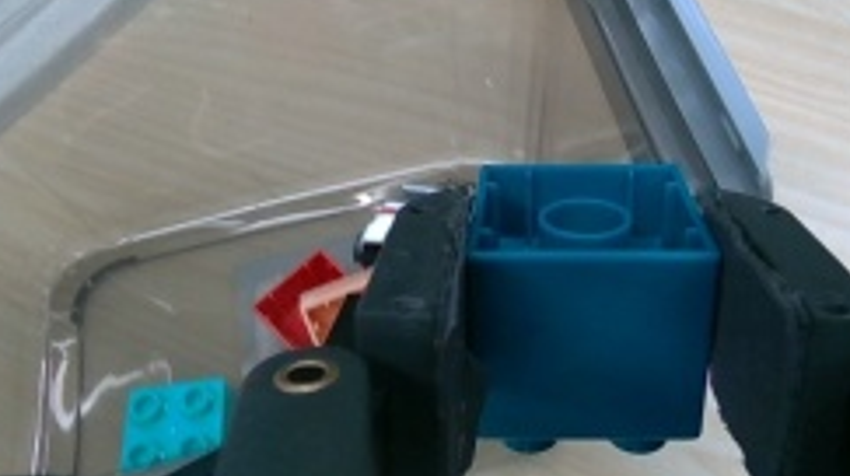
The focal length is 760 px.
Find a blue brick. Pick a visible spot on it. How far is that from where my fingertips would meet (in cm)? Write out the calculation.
Where the fingertips would meet: at (580, 243), depth ≈ 11.2 cm
Blue brick: at (589, 253), depth ≈ 8.9 cm
Forward = object depth - fingertip depth = 8.9 - 11.2 = -2.3 cm
Right of the fingertips ≈ -0.1 cm
Down from the fingertips ≈ 0.0 cm
Straight-line distance = √(forward² + right² + down²) = √((-2.3)² + (-0.1)² + 0.0²) = 2.3 cm
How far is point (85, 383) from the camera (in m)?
0.280
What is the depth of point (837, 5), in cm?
37.3
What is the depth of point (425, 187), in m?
0.322
